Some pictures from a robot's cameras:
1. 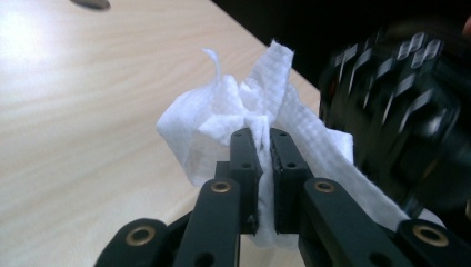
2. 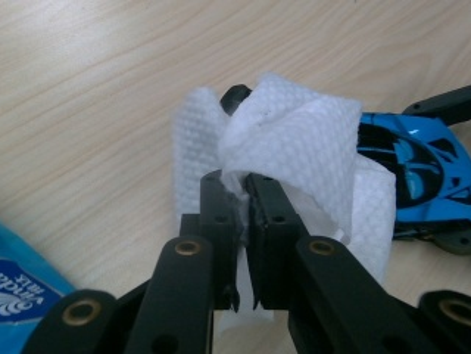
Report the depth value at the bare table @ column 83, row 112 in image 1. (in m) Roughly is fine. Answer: 0.21 m
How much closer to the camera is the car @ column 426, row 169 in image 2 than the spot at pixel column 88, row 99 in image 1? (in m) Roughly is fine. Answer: 0.05 m
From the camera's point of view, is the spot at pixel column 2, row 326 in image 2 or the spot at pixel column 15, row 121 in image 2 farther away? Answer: the spot at pixel column 15, row 121 in image 2
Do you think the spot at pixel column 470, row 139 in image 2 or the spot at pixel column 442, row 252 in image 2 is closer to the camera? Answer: the spot at pixel column 442, row 252 in image 2
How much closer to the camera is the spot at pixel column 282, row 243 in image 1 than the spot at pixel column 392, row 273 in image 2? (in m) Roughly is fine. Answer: 0.08 m
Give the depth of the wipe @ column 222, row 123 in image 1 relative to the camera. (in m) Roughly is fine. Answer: 0.12 m
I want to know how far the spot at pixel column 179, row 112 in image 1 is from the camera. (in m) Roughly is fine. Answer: 0.12 m
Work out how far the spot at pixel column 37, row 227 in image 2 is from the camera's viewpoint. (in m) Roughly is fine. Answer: 0.14 m
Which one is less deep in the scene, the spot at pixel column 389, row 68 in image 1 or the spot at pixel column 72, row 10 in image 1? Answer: the spot at pixel column 389, row 68 in image 1
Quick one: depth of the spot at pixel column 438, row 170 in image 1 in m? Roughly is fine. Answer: 0.08 m
